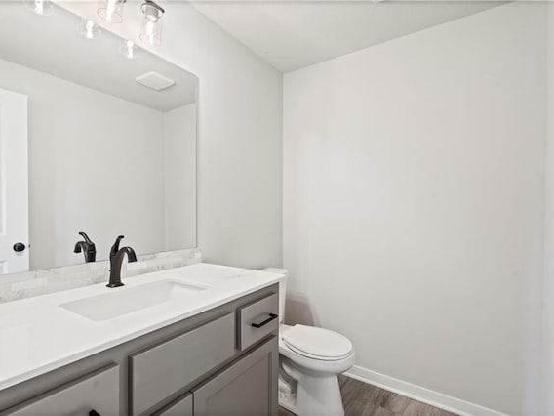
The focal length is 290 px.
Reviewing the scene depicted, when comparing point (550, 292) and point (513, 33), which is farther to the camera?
point (513, 33)

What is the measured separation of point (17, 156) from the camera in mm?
1017

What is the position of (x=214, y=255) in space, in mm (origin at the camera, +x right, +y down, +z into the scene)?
(-399, 298, 1811)

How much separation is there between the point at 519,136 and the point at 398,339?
1430 millimetres

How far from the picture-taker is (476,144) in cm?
175

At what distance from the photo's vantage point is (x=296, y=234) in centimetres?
241

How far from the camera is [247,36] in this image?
1957 millimetres

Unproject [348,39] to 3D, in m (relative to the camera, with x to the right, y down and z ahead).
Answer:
(0.49, -1.15, 1.99)

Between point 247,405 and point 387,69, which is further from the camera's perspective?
point 387,69

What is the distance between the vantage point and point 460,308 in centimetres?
180

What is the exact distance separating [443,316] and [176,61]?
2.21 metres

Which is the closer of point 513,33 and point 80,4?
point 80,4

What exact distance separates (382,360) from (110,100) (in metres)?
2.29

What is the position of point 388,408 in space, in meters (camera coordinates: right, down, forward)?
(0.69, 1.24, 1.81)

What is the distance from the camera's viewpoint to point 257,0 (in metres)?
1.63

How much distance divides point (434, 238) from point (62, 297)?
1978 mm

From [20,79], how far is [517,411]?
2858mm

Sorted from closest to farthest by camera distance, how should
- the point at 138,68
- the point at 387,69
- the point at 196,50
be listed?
the point at 138,68
the point at 196,50
the point at 387,69

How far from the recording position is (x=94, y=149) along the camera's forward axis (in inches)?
49.3

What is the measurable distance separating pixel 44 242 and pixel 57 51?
0.77 metres

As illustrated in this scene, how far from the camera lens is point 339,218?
221cm

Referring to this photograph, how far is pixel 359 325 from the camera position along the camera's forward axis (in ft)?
6.99

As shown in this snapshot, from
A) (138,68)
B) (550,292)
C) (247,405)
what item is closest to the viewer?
(550,292)
